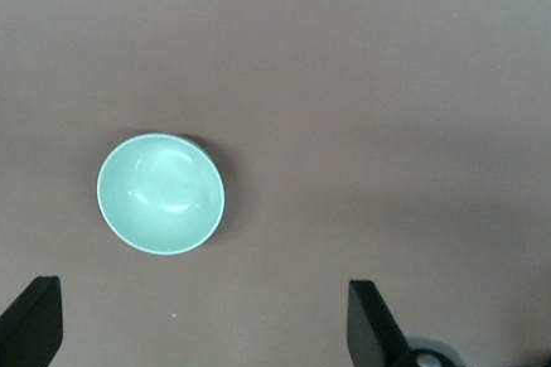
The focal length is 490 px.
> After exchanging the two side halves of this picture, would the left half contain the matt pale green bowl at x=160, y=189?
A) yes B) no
B
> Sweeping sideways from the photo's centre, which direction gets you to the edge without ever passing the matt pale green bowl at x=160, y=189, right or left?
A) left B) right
B
